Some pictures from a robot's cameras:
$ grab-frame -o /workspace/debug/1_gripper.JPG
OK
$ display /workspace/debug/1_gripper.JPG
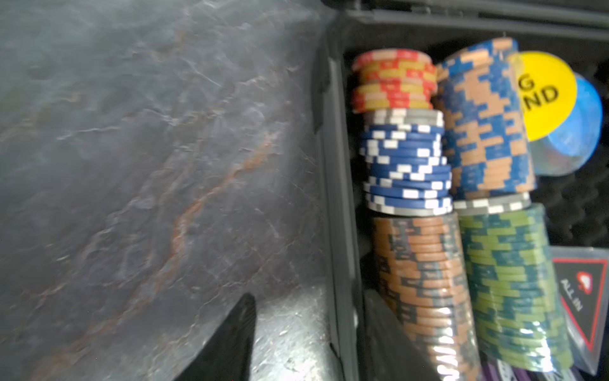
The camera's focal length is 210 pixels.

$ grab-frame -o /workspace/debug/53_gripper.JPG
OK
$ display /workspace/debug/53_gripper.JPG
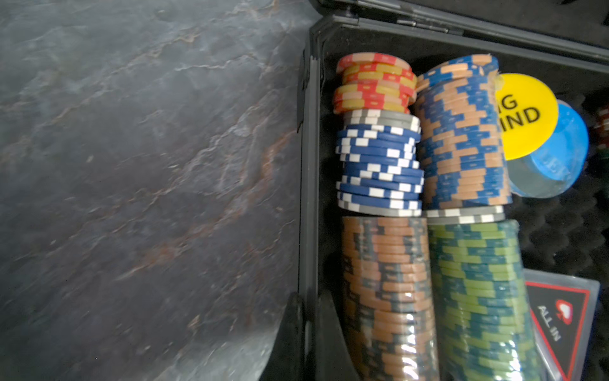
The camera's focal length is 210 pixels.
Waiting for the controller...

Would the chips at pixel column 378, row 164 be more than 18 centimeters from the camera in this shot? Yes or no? no
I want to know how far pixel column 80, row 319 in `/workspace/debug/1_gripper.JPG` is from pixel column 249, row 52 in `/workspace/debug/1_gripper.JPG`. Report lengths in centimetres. 17.2 centimeters
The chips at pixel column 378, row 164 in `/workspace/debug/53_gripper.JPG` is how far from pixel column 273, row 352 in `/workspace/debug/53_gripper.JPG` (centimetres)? 7.5 centimeters
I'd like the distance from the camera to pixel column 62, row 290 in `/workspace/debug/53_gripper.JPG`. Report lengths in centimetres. 10.7 centimeters
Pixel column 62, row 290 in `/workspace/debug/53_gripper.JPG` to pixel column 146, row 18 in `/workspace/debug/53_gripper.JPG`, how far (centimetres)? 15.6 centimeters
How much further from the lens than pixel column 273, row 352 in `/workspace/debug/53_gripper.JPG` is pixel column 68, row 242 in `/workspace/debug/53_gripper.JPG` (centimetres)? 4.8 centimeters
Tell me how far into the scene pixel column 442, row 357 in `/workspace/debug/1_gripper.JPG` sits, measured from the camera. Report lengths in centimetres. 8.5 centimeters
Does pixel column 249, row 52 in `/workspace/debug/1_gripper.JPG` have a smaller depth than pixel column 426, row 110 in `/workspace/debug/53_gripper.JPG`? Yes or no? no
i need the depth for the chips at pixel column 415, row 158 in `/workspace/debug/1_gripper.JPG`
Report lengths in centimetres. 9.5 centimeters
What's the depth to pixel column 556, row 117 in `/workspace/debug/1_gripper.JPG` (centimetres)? 12.6 centimeters
